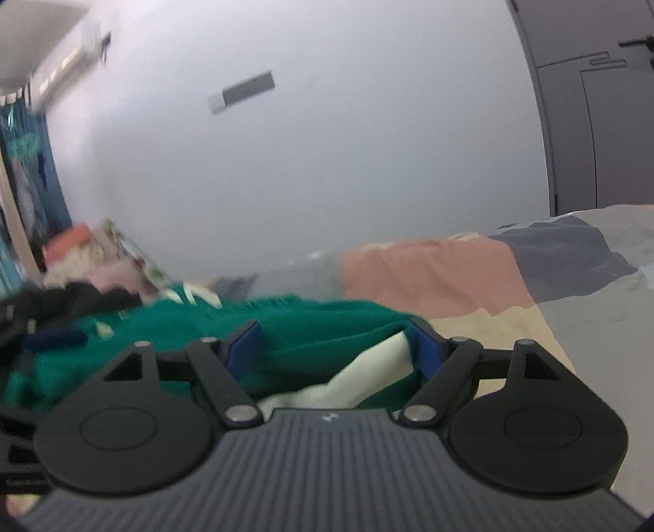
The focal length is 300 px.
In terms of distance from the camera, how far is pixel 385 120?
125.6 centimetres

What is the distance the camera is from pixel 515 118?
46.10 inches

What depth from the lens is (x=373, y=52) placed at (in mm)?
1127

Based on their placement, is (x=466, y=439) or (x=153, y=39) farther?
(x=153, y=39)

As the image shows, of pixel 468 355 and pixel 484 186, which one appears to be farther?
pixel 484 186

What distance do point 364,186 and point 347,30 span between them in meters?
0.76

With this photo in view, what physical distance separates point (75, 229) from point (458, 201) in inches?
87.54

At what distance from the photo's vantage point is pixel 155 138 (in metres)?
1.33

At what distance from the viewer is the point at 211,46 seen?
1133 millimetres

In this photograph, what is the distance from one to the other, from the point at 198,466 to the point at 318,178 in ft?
4.62

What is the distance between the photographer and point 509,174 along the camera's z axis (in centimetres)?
128.8

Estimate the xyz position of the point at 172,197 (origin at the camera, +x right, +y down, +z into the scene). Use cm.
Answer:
(-86.7, -32.1, 145.8)

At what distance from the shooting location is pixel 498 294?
0.999ft

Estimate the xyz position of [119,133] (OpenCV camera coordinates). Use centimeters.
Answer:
(-122.1, -70.2, 130.9)

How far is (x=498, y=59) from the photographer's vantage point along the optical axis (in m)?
1.06

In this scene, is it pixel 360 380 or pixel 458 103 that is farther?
pixel 458 103

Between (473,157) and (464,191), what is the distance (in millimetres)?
173

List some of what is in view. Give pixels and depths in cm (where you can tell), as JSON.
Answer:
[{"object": "grey door", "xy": [592, 102]}, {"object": "white wall", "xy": [327, 163], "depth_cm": 135.7}, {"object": "patchwork bedspread", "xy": [470, 282], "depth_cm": 33.4}]
